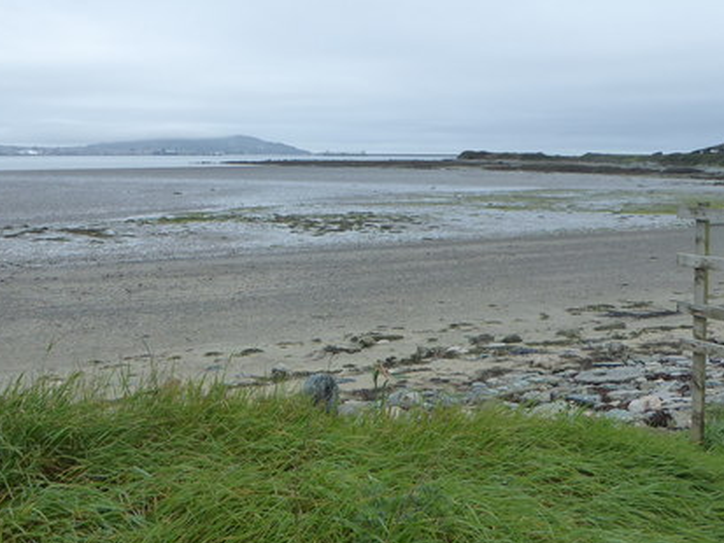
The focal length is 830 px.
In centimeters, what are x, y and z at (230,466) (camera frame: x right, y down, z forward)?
(-62, 93, 389)

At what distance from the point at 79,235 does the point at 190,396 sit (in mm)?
23768

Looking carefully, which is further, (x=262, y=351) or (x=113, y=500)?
(x=262, y=351)

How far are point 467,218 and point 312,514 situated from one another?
31.4 meters

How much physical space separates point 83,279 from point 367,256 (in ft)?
24.2

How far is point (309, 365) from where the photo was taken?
1053cm

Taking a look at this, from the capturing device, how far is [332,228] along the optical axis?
2948cm

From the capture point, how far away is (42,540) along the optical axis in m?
3.30

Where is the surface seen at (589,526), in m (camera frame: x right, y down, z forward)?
(1.03, 1.16, 3.82)

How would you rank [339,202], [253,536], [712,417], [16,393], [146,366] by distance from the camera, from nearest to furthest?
[253,536] < [16,393] < [712,417] < [146,366] < [339,202]

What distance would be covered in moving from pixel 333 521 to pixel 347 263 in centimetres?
1720

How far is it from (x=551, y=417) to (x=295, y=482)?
252 cm

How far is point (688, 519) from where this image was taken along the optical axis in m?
4.24

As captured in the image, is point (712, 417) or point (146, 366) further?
point (146, 366)

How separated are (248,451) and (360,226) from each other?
85.3 ft

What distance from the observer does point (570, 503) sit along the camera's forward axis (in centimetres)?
411

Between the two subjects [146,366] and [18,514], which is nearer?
[18,514]

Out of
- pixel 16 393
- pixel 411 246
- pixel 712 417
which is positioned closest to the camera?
pixel 16 393

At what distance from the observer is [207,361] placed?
10.8 meters

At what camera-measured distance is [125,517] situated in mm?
3441

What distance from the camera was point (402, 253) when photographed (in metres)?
22.4

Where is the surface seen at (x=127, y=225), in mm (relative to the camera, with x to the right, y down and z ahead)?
(-8848, -1748, 30726)

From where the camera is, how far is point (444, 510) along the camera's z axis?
11.0 feet
